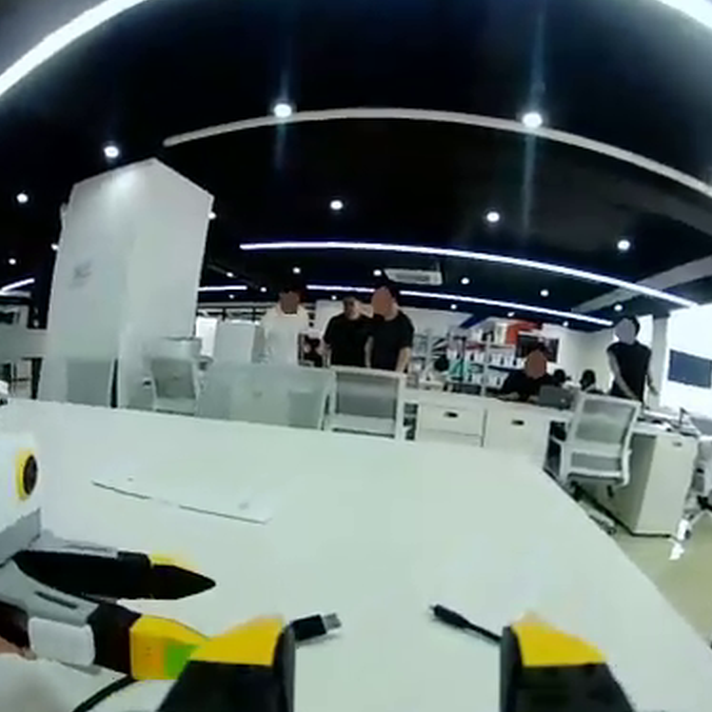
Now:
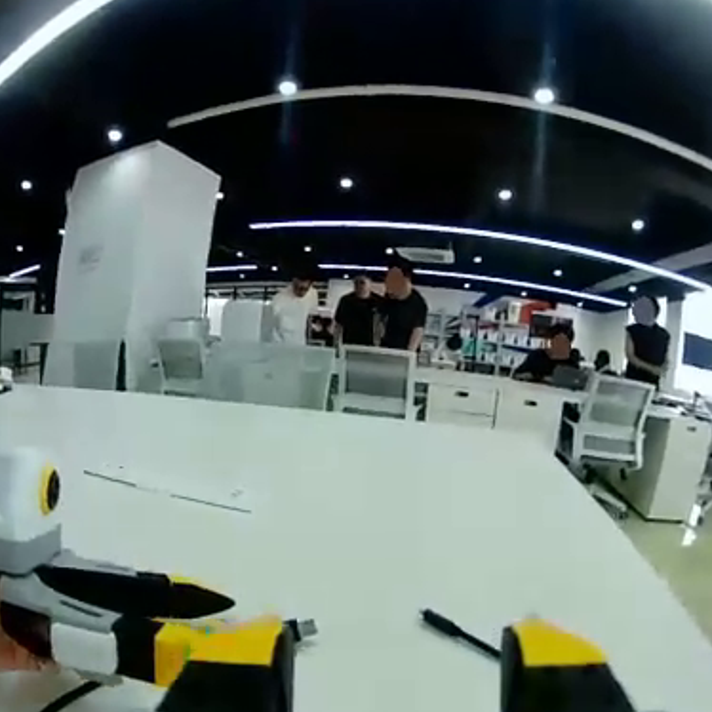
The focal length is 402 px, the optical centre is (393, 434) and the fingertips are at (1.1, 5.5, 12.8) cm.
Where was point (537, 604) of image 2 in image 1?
[536, 604]
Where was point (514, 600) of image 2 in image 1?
[514, 600]
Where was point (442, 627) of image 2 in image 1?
[452, 620]
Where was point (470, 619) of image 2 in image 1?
[476, 613]
